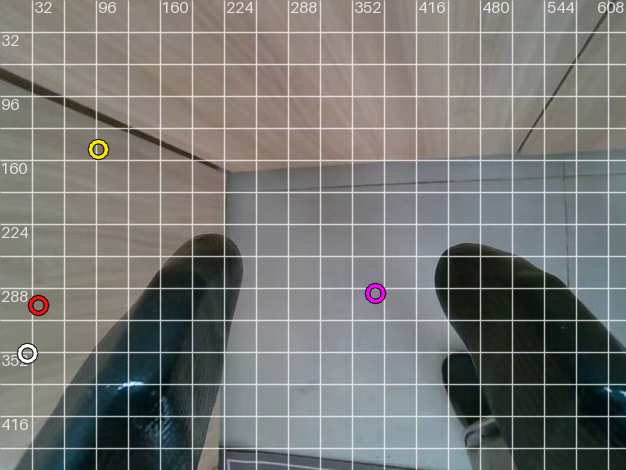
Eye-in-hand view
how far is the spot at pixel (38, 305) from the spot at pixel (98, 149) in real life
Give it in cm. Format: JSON {"estimate_cm": 18.5}
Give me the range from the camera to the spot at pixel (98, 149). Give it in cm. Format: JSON {"estimate_cm": 47.7}
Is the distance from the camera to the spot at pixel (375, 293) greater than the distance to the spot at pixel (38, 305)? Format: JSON {"estimate": true}
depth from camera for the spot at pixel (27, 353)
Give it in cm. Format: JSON {"estimate_cm": 39.3}
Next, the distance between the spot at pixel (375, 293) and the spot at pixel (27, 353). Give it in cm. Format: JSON {"estimate_cm": 47.4}
